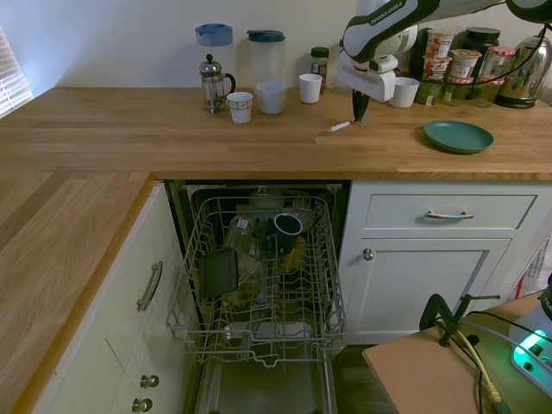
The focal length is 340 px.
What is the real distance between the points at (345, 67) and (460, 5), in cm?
41.8
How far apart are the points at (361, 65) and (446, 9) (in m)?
0.306
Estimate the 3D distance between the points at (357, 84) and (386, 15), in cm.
29.9
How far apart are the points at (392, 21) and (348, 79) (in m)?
0.322
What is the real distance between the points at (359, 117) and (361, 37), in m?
0.320
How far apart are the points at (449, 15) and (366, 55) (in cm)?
18.0
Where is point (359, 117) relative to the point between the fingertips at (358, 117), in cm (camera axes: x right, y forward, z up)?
-0.1, -1.4, -0.4
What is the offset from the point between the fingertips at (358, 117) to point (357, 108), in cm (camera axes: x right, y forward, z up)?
-0.9, -2.6, 2.2
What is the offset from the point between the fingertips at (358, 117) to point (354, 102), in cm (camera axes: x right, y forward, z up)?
-1.8, -3.1, 3.8
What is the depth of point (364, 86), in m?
0.956
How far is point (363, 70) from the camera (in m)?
0.925
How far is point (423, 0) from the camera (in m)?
0.611
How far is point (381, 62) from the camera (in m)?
0.872
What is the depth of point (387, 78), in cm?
88.6
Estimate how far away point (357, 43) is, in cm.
75.7
